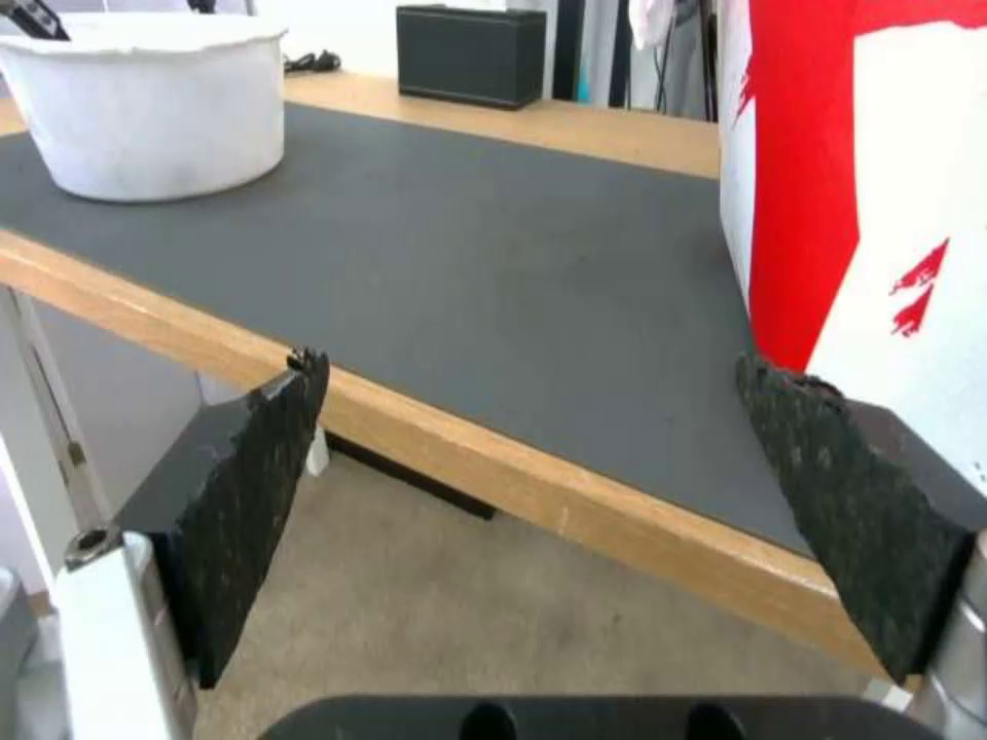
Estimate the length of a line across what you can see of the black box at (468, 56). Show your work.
Actual span ≈ 22.6 cm
Opposite edges: (398, 52), (543, 61)
Span in pixels = sqrt((543 - 398)^2 + (61 - 52)^2) = 145 px
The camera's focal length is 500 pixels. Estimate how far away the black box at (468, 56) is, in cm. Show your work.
Distance from the camera = focal length * actual span / span in pixels = 500 * 22.6 / 145 = 77.9 cm
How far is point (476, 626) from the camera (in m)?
1.102
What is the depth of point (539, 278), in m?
0.375
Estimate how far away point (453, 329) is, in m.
0.324
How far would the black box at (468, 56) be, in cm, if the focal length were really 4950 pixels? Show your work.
Distance from the camera = focal length * actual span / span in pixels = 4950 * 22.6 / 145 = 771.5 cm
